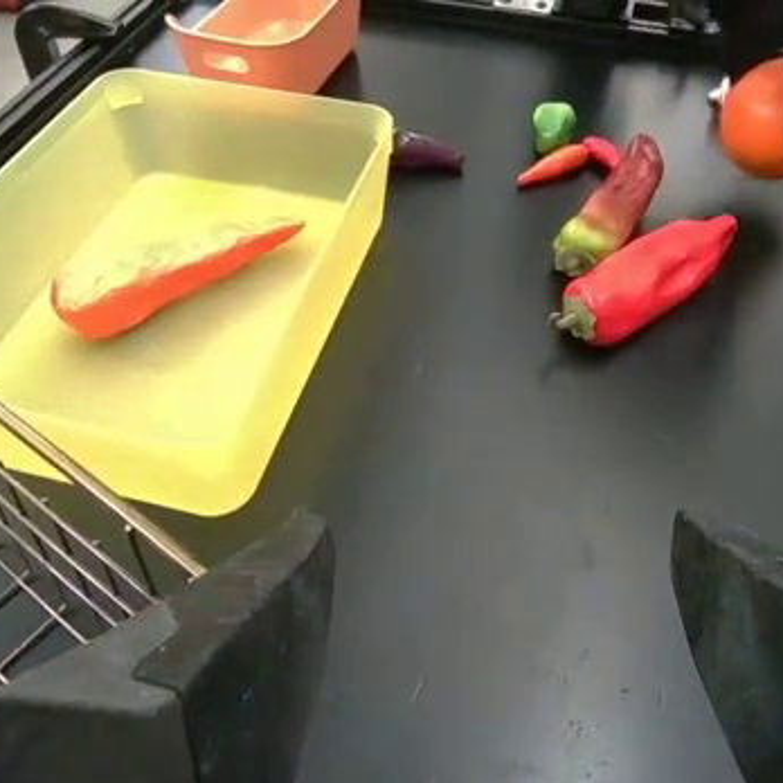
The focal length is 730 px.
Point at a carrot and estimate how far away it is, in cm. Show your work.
Location: (111, 293)
Opposite edges: (55, 308), (262, 255)
Size in the image = √((262 - 55)² + (308 - 255)²) = 214 px
Real size ≈ 11.4 cm
Distance from the camera = focal length × real size / size in the image = 730 × 11.4 / 214 = 38.9 cm
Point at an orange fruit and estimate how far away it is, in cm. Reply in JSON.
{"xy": [757, 120], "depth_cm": 43.1}
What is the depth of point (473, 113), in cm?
54.1
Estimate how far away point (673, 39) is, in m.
0.595
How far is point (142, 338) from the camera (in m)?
0.396
